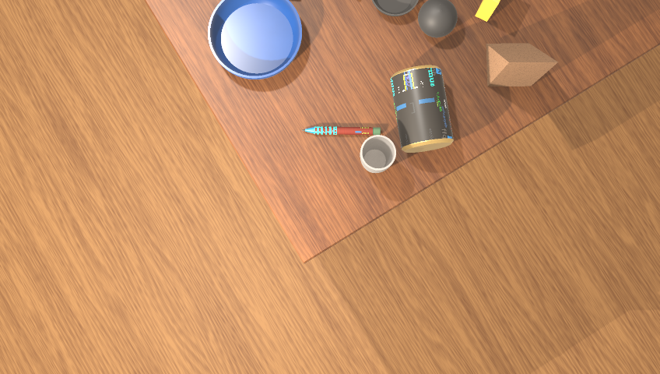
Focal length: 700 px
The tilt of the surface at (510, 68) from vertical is 0 degrees.
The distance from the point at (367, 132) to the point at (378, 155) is 3.8 centimeters.
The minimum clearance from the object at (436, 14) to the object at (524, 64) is 5.7 centimeters.
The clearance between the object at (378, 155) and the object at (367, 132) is 1.8 centimeters.
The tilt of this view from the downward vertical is 6 degrees.
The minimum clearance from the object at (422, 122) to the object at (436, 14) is 5.0 centimeters.
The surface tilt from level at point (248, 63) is 0 degrees.
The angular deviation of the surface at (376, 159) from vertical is 90 degrees.
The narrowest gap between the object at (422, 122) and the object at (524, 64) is 7.1 centimeters.
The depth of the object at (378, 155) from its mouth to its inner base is 7.3 centimeters.
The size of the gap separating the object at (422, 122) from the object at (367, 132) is 2.8 centimeters.
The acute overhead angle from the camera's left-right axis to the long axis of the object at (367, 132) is 1 degree.
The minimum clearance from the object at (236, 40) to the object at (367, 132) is 8.8 centimeters.
